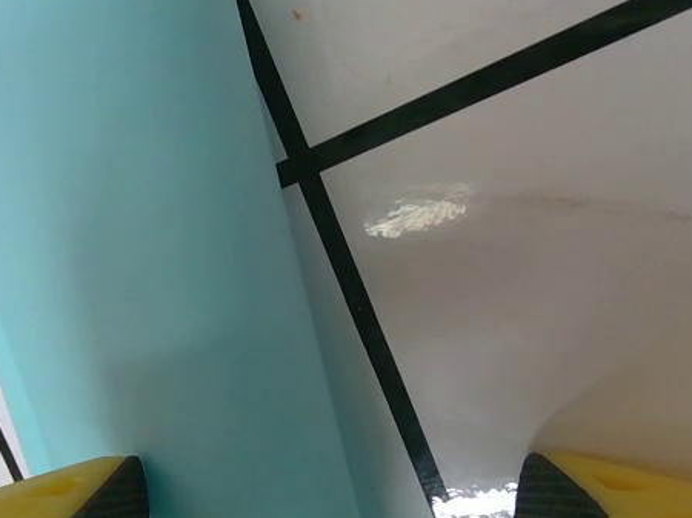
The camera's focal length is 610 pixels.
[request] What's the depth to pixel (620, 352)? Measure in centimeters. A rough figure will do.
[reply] 8
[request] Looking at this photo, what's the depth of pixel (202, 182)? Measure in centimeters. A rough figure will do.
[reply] 9
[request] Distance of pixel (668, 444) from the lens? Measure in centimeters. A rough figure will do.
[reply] 8
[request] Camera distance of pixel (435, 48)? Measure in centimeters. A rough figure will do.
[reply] 8
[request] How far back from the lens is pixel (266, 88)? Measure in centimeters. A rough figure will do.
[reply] 9
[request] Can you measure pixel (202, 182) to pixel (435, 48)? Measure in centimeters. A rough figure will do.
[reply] 4
